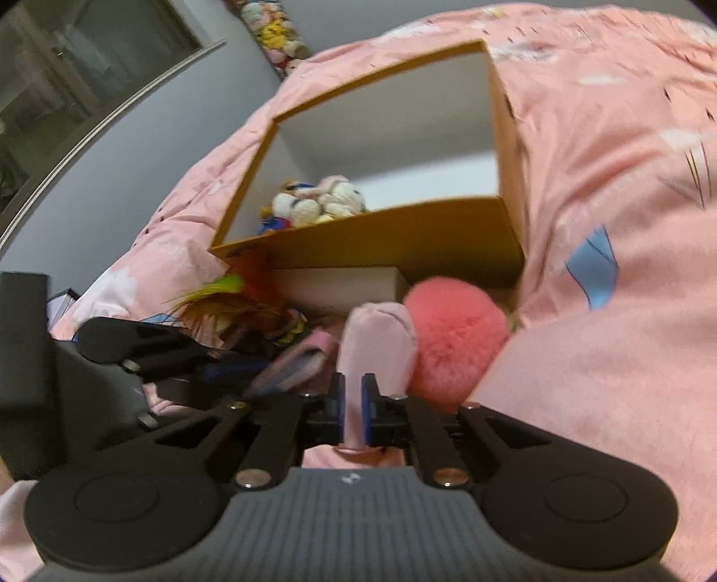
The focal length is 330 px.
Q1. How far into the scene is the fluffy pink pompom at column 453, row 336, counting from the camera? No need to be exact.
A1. Close to 19 centimetres.

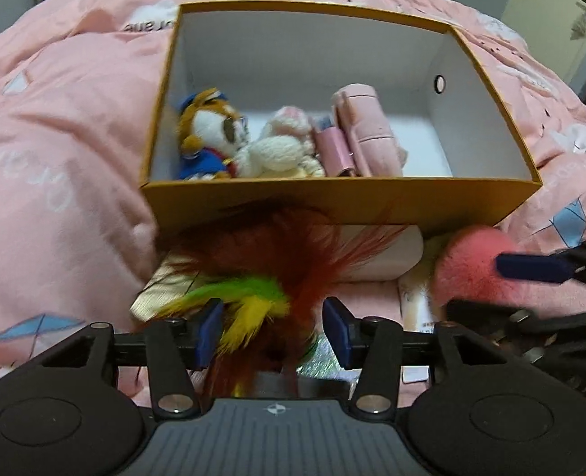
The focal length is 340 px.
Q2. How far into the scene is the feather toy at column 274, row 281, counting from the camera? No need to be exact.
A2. Close to 19 centimetres.

